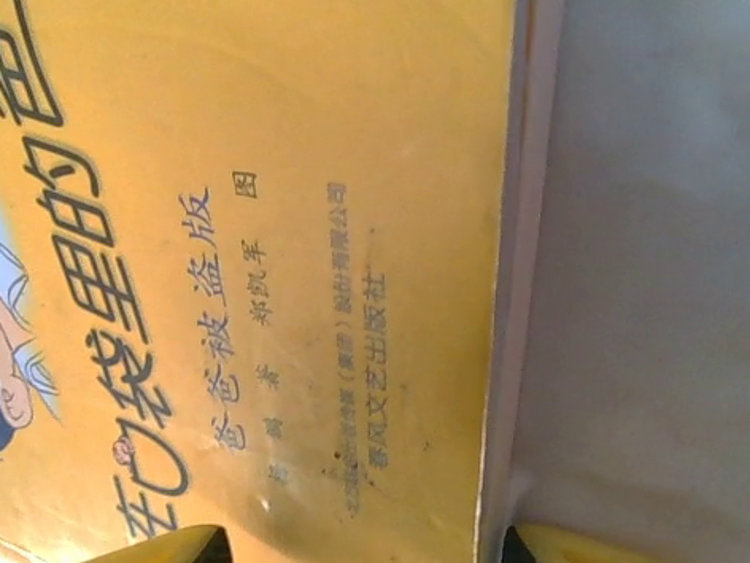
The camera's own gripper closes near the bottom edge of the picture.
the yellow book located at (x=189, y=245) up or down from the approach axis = up
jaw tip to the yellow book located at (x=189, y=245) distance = 5.2 centimeters
